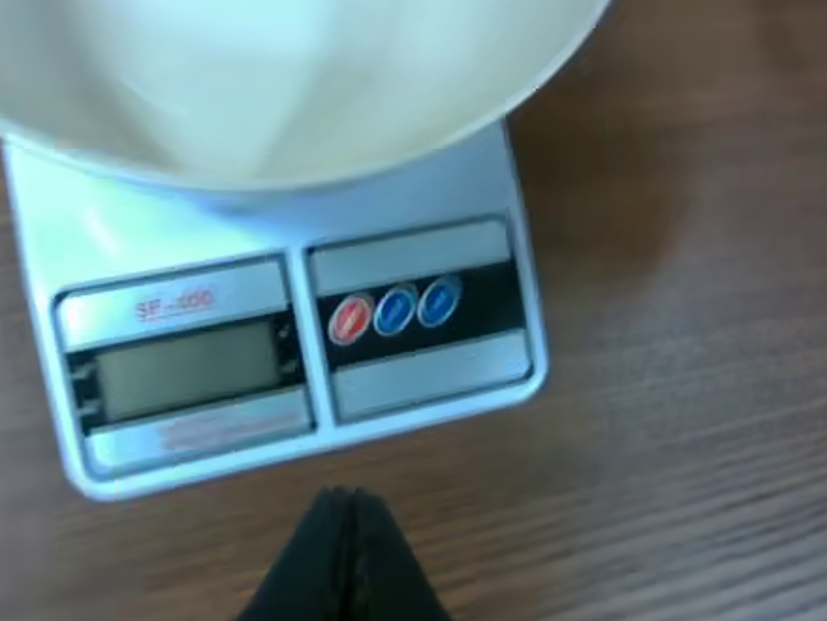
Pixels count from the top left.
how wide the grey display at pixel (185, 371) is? 20 millimeters
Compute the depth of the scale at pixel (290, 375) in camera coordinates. 185 millimeters
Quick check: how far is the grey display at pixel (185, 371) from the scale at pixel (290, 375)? 31 millimeters
